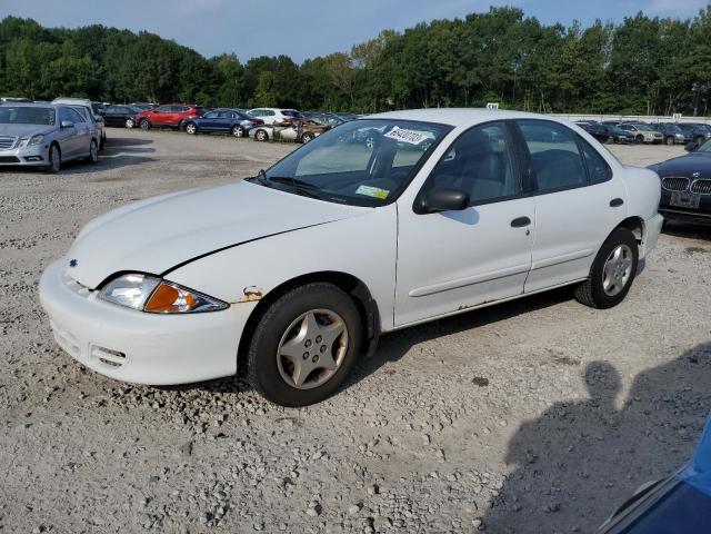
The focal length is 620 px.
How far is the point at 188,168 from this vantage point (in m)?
15.4

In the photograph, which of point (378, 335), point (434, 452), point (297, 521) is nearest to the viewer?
point (297, 521)

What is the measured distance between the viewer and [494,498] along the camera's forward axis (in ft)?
9.13

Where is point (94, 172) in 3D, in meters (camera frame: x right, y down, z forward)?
(-5.73, -2.07, 13.71)

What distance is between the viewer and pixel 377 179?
3969 mm

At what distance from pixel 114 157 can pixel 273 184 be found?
1489 centimetres

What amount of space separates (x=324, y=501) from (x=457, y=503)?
0.58 meters

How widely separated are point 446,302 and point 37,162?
11.1m

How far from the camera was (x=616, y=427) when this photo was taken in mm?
3363

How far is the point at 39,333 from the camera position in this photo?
14.2 feet

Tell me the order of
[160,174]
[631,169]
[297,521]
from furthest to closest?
[160,174], [631,169], [297,521]

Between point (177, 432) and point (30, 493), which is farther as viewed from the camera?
point (177, 432)

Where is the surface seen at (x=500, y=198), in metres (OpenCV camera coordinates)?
(0.97, -0.46, 4.18)

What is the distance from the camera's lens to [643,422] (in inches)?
135

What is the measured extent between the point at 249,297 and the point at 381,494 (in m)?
1.14

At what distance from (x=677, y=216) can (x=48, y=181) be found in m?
10.8

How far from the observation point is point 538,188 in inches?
173

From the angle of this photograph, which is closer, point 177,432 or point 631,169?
point 177,432

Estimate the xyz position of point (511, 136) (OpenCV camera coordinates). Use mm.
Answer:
(1098, -918, 4383)

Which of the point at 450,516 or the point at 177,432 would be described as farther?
the point at 177,432

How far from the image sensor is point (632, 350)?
14.4 feet

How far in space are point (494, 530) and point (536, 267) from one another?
2259mm

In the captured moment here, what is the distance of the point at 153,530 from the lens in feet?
8.27
